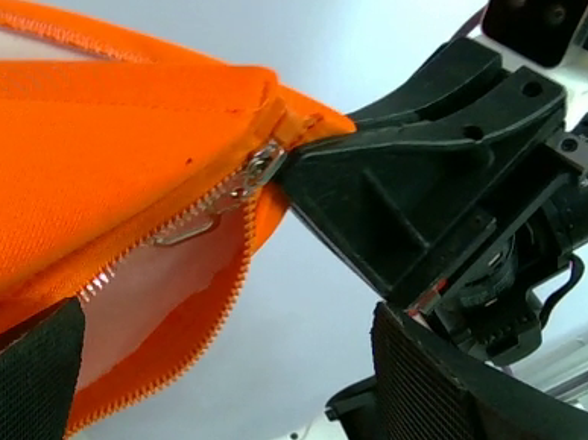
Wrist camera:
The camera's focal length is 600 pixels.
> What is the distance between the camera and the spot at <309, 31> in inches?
28.4
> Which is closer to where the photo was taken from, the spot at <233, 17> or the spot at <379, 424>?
spot at <379, 424>
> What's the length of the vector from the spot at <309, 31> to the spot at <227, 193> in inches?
23.5
